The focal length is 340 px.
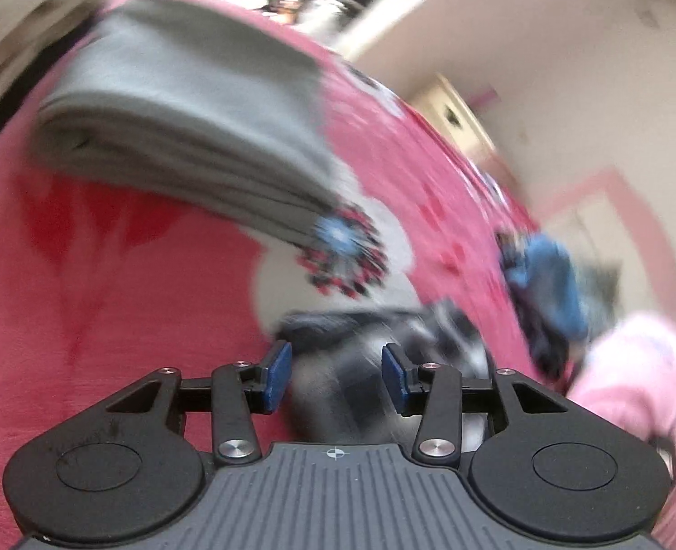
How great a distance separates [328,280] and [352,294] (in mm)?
26

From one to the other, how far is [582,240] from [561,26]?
4.232 feet

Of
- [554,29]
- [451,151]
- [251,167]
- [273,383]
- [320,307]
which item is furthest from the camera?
[554,29]

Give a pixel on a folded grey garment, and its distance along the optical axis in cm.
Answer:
(190, 118), 17.3 cm

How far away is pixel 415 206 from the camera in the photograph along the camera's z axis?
1.606ft

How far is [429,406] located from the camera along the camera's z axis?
3.04 inches

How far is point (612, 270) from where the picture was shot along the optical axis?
1028 millimetres

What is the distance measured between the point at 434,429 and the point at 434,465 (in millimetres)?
10

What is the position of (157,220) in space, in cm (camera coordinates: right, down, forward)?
(-11.4, -3.4, 19.0)

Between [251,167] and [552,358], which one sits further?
[552,358]

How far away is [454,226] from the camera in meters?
0.570

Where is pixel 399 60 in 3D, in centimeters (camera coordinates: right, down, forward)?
(31.8, -110.2, 147.1)

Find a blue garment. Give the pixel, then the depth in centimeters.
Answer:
[547,280], 59.0 centimeters

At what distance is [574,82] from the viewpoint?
126.9cm

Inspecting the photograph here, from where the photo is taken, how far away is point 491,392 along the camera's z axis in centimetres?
8.7

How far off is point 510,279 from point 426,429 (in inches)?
25.63

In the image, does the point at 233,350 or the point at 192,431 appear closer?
the point at 192,431

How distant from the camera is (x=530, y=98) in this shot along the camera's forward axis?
1483 millimetres

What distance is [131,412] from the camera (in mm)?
72
